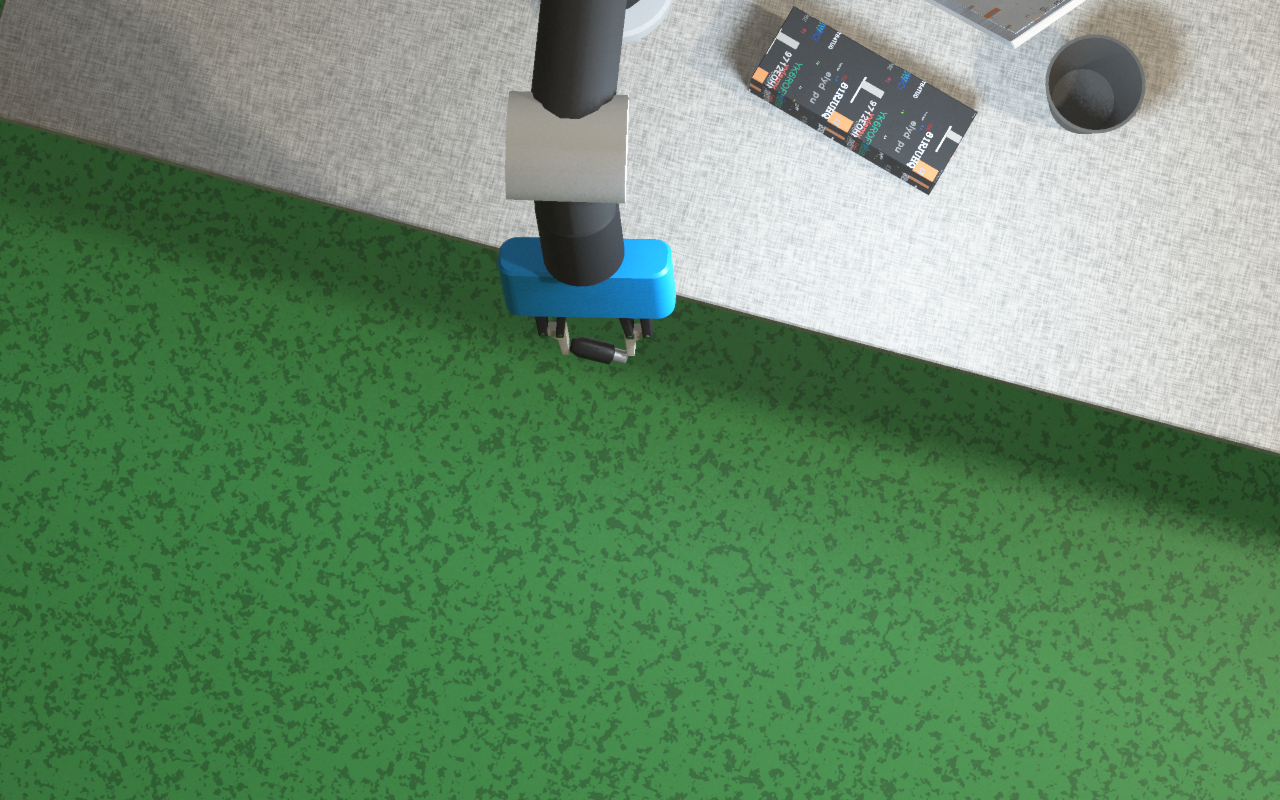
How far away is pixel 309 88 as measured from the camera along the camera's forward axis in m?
2.66

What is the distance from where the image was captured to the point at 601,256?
2364mm

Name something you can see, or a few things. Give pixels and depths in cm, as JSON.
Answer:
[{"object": "box", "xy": [861, 100], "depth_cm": 259.3}]

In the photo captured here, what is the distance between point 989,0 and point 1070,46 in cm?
9.2

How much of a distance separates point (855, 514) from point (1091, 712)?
367mm

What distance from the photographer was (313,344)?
353.4 cm

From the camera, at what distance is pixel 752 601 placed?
3.51 metres

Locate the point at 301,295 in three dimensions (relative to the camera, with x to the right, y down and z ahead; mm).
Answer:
(-409, -126, 3540)

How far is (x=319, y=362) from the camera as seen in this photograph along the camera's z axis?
353.2 cm

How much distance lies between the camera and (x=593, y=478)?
351.9cm

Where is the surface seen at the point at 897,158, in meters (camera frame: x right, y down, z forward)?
(0.228, -0.214, 2.588)

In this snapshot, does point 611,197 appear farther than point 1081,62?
No

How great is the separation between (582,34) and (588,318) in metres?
1.31

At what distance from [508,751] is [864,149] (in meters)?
1.14

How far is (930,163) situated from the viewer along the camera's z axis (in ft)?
8.49

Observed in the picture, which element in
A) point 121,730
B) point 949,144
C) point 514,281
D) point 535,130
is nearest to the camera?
point 535,130

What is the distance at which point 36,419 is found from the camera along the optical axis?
3526mm

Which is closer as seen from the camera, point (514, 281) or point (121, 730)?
point (514, 281)
